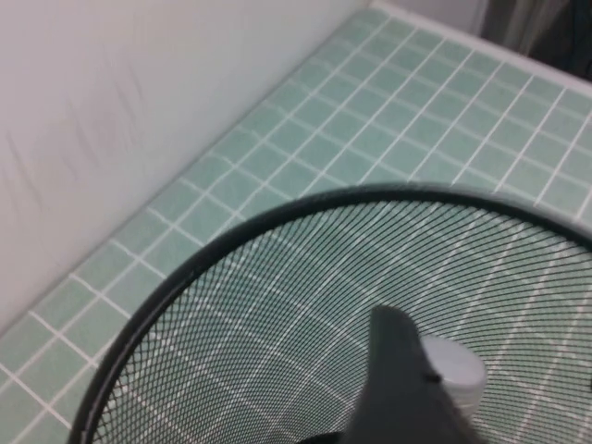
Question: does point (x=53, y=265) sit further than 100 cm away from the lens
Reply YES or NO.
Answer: NO

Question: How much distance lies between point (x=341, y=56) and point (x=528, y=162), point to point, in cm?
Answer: around 26.7 cm

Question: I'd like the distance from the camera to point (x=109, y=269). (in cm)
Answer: around 54.1 cm

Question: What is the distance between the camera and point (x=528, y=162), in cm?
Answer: around 60.4 cm

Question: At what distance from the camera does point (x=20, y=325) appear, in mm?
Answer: around 509 mm

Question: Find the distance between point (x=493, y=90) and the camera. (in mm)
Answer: around 672 mm

